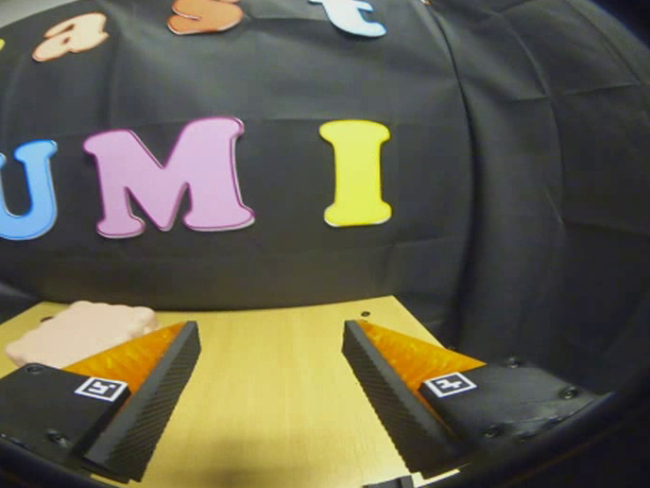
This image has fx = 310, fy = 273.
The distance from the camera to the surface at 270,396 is 463 mm.
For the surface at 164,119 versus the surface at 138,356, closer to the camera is the surface at 138,356.
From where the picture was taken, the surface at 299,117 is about 613 mm away.
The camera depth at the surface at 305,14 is 563 mm.
